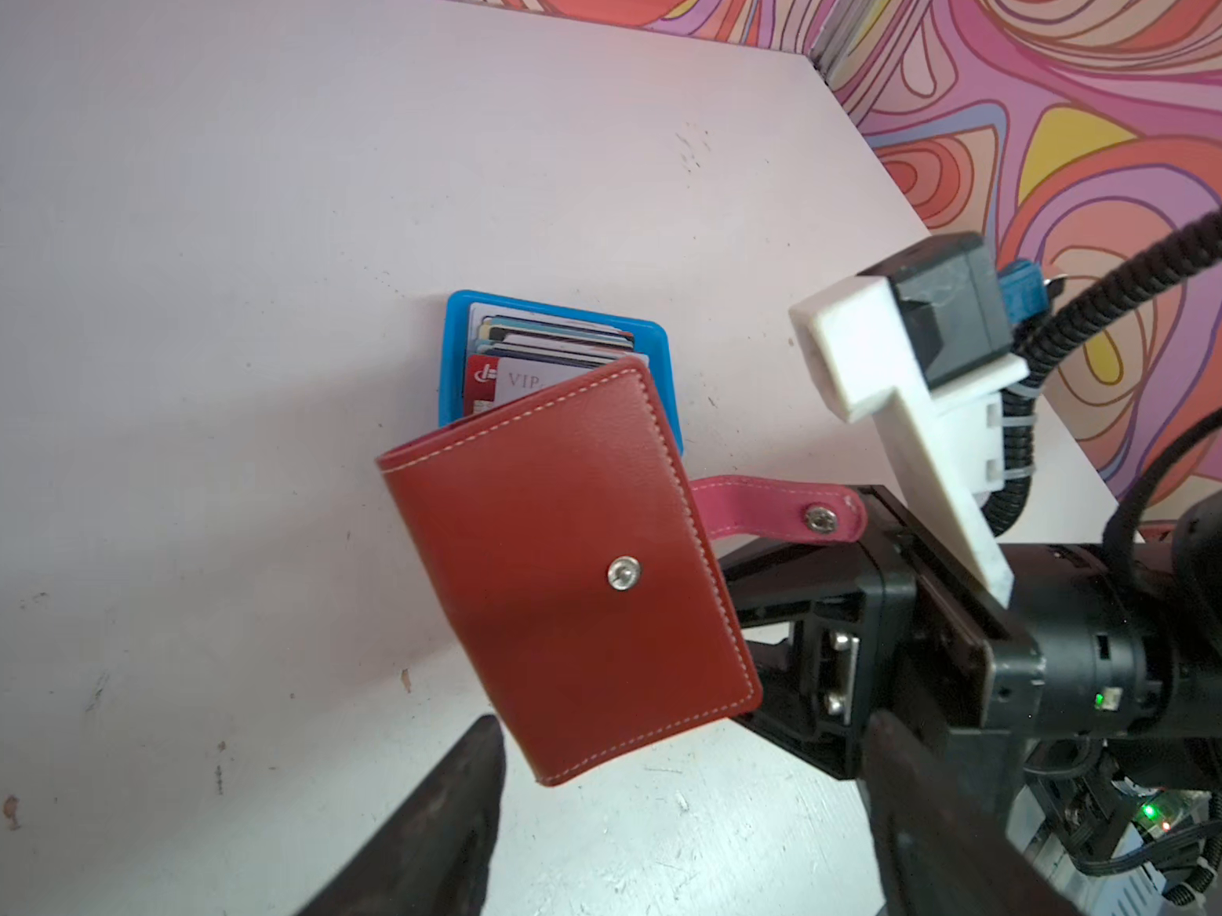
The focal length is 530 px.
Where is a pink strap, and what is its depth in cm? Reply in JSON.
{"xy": [769, 511], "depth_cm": 16.6}
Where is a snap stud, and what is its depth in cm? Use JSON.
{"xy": [623, 572], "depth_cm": 14.0}
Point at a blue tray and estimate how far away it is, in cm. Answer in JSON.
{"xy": [455, 352], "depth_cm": 28.1}
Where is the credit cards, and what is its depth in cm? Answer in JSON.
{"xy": [549, 352], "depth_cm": 30.0}
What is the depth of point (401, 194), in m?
0.356
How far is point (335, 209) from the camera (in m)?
0.331
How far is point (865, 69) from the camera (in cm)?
73.4
